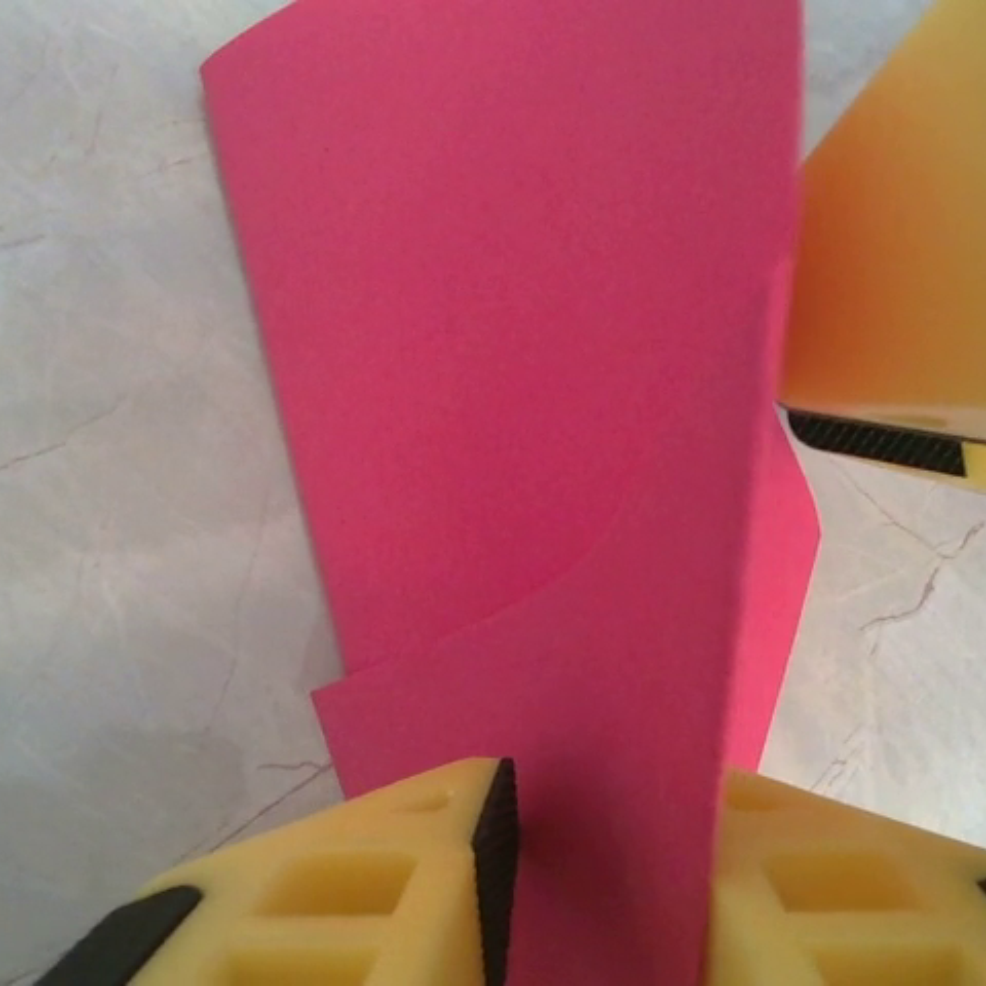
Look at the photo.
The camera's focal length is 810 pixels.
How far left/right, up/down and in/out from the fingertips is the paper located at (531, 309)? left 0.8 centimeters, up 4.5 centimeters and forward 4.8 centimeters
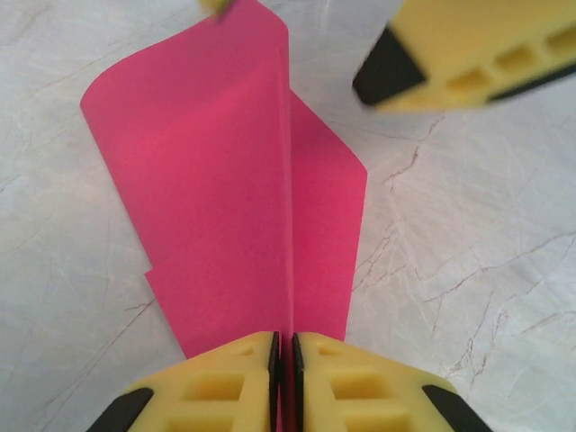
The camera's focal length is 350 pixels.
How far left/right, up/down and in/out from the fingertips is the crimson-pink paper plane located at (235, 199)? left 1.9 centimeters, up 1.7 centimeters and forward 6.1 centimeters
